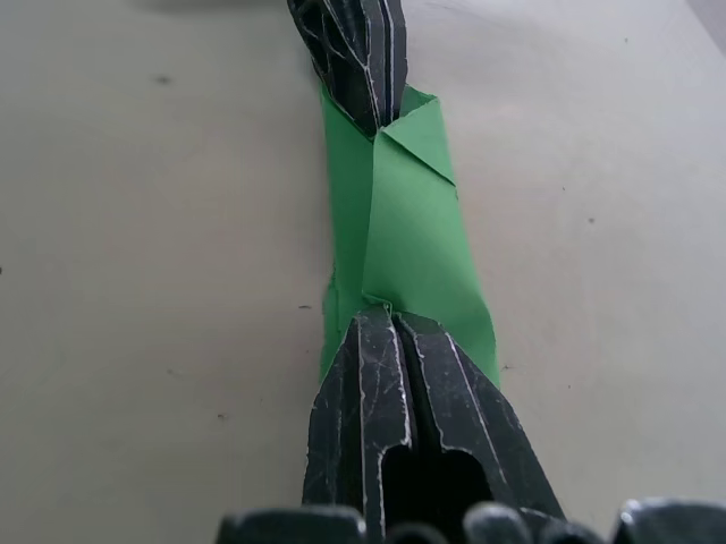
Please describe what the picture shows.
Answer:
Two black, scuffed gripper fingers, one at the top and one at the bottom, are positioned at either end of a folded piece of green paper on a pale surface.
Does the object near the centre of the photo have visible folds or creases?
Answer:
Yes, it is visibly folded and creased.
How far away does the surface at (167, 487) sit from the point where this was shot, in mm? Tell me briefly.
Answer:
Maybe 82 mm.
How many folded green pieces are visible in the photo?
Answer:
Only one.
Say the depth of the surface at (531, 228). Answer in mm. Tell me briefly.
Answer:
The camera is 141 mm from the surface at (531, 228).
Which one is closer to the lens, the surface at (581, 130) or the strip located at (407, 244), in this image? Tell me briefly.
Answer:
I'd say the strip located at (407, 244).
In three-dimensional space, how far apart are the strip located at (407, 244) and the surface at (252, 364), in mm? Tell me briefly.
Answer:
Best guess: 46 mm.
